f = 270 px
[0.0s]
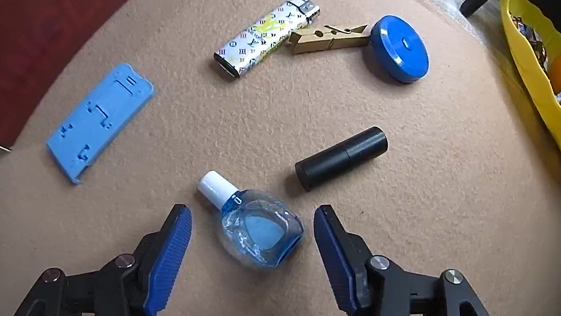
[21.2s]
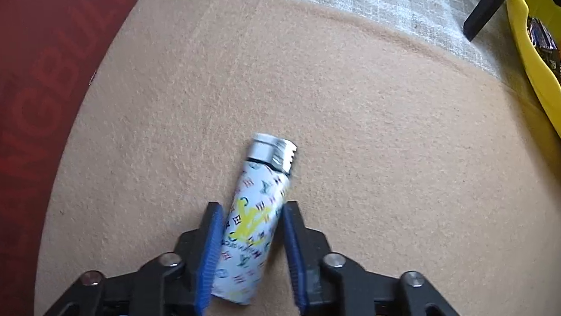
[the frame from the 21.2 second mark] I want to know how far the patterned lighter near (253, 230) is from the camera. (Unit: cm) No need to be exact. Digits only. 11
